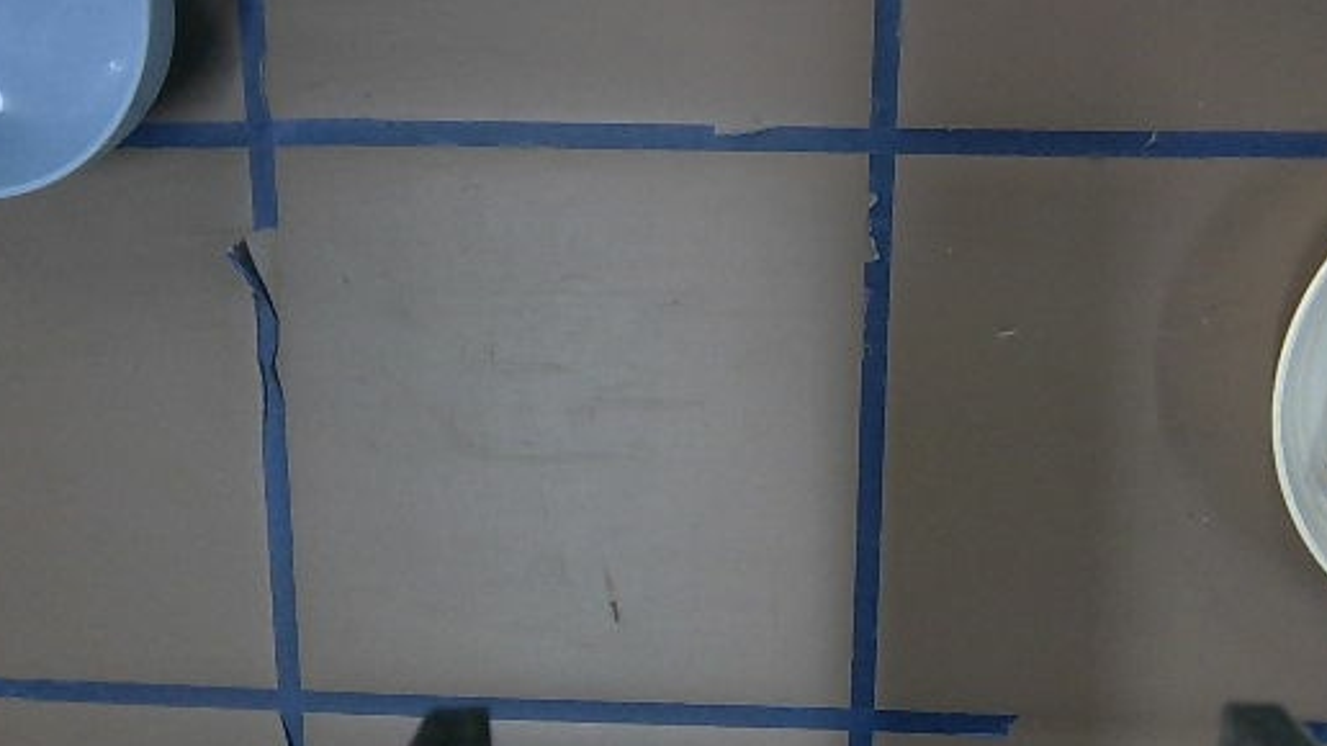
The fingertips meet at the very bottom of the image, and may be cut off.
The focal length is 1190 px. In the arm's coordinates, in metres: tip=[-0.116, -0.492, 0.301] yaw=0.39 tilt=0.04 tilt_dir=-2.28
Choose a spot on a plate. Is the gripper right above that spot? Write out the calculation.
Plate: pixel (1325, 433)
Spot straight below the gripper: (817, 350)
Error right in the picture ≈ 0.194 m
Error up in the picture ≈ -0.035 m
Picture right, in the arm's axes = (cos(yaw), sin(yaw)) = (cos(0.39), sin(0.39)) = (0.925, 0.380)
Picture up, in the arm's axes = (-sin(yaw), cos(yaw)) = (-0.380, 0.925)
Move = error right × picture right + error up × picture up = 0.194 × (0.925, 0.380) + (-0.035) × (-0.380, 0.925) = (0.193, 0.041) m
Target = tip + move = (-0.116, -0.492) + (0.193, 0.041) = (0.077, -0.451) m
Distance to move = √(0.193² + 0.041²) = 0.197 m
Lined up (within 0.02 m)? 0.197 ≥ 0.02, so no
